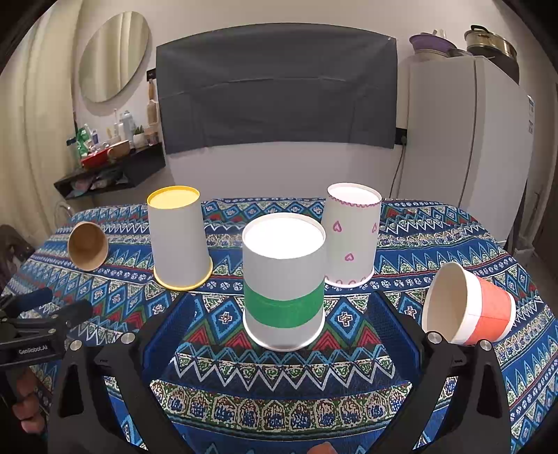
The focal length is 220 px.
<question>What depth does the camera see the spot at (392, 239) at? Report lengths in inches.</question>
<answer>The depth is 11.0 inches.</answer>
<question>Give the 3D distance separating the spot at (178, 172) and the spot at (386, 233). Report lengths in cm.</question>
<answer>About 103.7 centimeters, straight-line.</answer>
